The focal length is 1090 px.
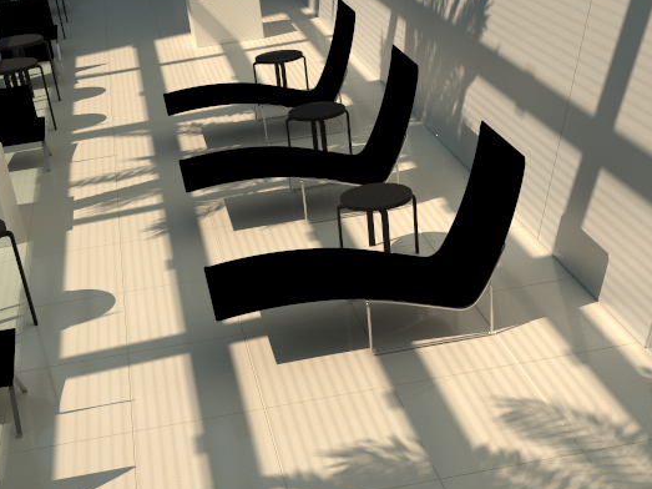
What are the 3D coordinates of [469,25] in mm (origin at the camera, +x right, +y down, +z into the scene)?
(1333, -1957, 10942)

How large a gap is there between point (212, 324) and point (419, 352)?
5.33ft

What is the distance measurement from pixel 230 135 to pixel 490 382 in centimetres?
650

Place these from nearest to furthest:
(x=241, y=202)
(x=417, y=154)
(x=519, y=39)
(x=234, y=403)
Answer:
(x=234, y=403) → (x=519, y=39) → (x=241, y=202) → (x=417, y=154)

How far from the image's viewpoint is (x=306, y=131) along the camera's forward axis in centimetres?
1241

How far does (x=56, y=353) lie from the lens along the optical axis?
7802 mm

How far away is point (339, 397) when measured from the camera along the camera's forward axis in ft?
22.2

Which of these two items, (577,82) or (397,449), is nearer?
(397,449)

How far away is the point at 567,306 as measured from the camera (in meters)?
7.67

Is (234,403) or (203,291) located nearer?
(234,403)

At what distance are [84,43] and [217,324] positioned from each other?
1138 centimetres

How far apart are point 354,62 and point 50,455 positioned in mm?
9596

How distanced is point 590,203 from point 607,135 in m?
0.47

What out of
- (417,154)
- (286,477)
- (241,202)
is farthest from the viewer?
(417,154)

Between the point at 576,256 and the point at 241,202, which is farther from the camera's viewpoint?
the point at 241,202

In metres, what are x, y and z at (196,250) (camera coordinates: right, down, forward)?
(-1.09, 0.06, 9.43)

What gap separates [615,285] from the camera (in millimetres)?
7458

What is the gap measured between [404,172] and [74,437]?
5.05 m

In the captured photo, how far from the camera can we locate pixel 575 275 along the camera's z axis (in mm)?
8094

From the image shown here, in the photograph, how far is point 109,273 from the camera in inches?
359

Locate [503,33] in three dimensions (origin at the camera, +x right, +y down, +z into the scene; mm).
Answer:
(1511, -1735, 10028)

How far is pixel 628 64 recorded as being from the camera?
25.0 feet

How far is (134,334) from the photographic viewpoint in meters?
7.96
